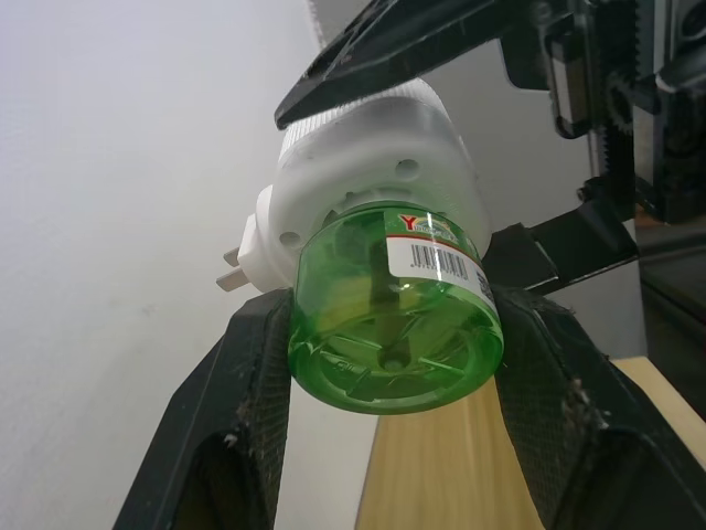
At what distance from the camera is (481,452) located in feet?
1.36

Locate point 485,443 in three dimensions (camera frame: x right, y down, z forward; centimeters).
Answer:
(13.2, 17.5, 42.3)

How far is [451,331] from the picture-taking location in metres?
0.08

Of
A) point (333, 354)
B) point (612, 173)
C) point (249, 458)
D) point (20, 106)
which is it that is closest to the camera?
point (249, 458)

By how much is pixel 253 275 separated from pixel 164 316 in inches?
5.74

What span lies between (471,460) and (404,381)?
1.219 ft

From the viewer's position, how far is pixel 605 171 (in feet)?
0.41

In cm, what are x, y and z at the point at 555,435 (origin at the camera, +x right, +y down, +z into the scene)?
(3.1, 2.6, 6.6)

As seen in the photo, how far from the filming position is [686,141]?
0.318ft

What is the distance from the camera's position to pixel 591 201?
13.2 centimetres

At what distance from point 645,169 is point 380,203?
7.0 centimetres

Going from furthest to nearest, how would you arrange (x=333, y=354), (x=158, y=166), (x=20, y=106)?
(x=158, y=166) > (x=20, y=106) > (x=333, y=354)

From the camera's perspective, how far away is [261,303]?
86 mm

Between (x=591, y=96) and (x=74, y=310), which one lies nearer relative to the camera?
(x=591, y=96)

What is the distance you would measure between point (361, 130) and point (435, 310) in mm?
44

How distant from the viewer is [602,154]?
0.400 feet

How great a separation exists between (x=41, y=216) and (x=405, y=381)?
176 mm

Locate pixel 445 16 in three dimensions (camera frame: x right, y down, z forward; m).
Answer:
(0.020, -0.052, 0.091)

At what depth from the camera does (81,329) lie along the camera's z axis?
19.0 centimetres

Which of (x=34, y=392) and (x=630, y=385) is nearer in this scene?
(x=630, y=385)

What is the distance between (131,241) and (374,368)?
18.9cm

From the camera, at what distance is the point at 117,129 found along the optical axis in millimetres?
237
